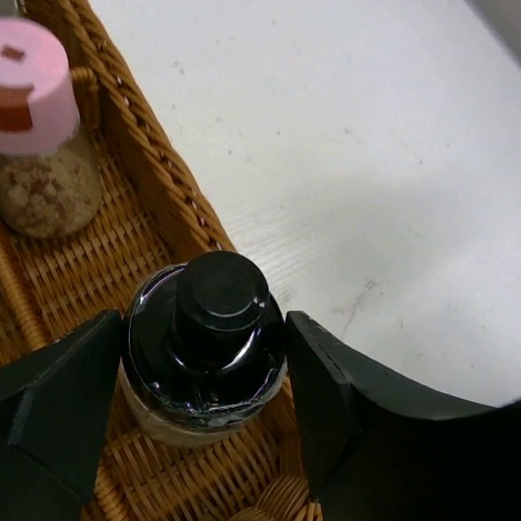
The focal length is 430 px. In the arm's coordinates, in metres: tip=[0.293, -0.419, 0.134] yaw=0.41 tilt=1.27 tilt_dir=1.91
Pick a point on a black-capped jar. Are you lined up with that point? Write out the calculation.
Black-capped jar: pixel (216, 298)
Going straight down, the gripper lands at: (202, 320)
Gap right in the picture ≈ -0.006 m, after correcting for the viewing angle (in raw pixels, the point is right of the landing spot)
Gap up in the picture ≈ -0.006 m, after correcting for the viewing angle (in raw pixels, the point is above the landing spot)
Picture right, in the arm's axes = (cos(yaw), sin(yaw)) = (cos(0.41), sin(0.41)) = (0.917, 0.399)
Picture up, in the arm's axes = (-sin(yaw), cos(yaw)) = (-0.399, 0.917)
Move = gap right × picture right + gap up × picture up = -0.006 × (0.917, 0.399) + (-0.006) × (-0.399, 0.917) = (-0.003, -0.008) m
New position = tip + move = (0.293, -0.419) + (-0.003, -0.008) = (0.290, -0.427) m
Length of the move = √((-0.003)² + (-0.008)²) = 0.009 m
Lined up (within 0.02 m)? 0.009 < 0.02, so yes
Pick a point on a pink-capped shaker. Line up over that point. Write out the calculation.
Pink-capped shaker: pixel (26, 123)
Going straight down, the gripper lands at: (202, 320)
Gap right in the picture ≈ -0.073 m
Gap up in the picture ≈ 0.082 m
Picture right, in the arm's axes = (cos(yaw), sin(yaw)) = (cos(0.41), sin(0.41)) = (0.917, 0.399)
Picture up, in the arm's axes = (-sin(yaw), cos(yaw)) = (-0.399, 0.917)
Move = gap right × picture right + gap up × picture up = -0.073 × (0.917, 0.399) + 0.082 × (-0.399, 0.917) = (-0.100, 0.046) m
New position = tip + move = (0.293, -0.419) + (-0.100, 0.046) = (0.193, -0.373) m
Length of the move = √((-0.100)² + 0.046²) = 0.110 m
Lined up to begin with (within 0.02 m)? 0.110 ≥ 0.02, so no
